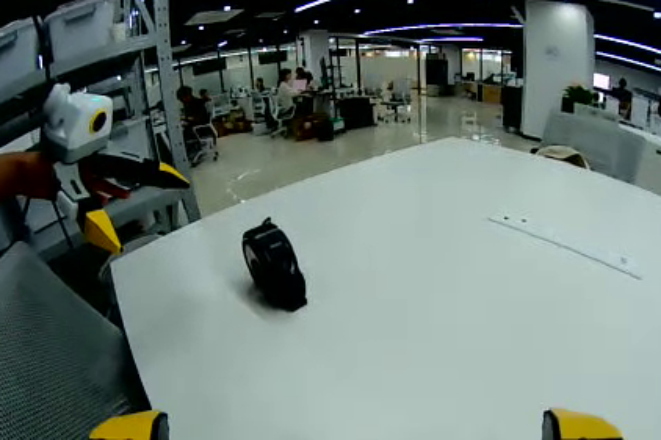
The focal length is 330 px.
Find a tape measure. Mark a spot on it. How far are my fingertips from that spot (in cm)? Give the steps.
Where the fingertips would meet: at (368, 411), depth ≈ 12.5 cm
Tape measure: at (276, 263), depth ≈ 36.4 cm
Ahead = object depth − fingertip depth = 36.4 − 12.5 = 23.9 cm
Right of the fingertips ≈ -9.6 cm
Down from the fingertips ≈ -5.8 cm
Straight-line distance = √(ahead² + right² + down²) = √(23.9² + (-9.6)² + (-5.8)²) = 26.4 cm
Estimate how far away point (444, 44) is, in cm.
545.7
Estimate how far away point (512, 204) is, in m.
0.61
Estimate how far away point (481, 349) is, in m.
0.31
